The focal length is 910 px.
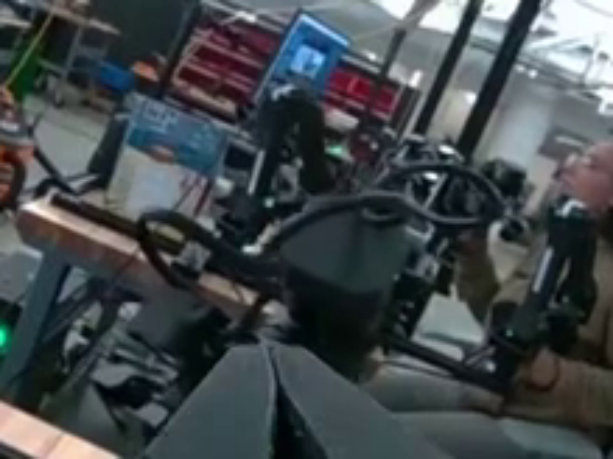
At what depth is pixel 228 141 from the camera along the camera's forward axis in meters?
2.018

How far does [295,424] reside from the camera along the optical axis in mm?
87

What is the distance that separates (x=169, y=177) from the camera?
6.627 feet

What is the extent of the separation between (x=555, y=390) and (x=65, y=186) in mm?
1144

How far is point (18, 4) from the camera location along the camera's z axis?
5.406 m

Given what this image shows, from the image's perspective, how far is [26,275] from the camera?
2.343m

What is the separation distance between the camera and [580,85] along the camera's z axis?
512.9cm

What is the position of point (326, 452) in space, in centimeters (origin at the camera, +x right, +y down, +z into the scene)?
(0.1, 1.9, 8.0)

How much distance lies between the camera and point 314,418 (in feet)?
0.282

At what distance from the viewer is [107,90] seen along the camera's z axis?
5.451m

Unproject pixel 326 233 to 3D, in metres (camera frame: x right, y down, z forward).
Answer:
(0.009, 0.002, 0.521)

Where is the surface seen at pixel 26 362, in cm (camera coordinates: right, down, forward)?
(-65.0, 30.8, 203.4)

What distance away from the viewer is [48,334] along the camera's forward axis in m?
2.094
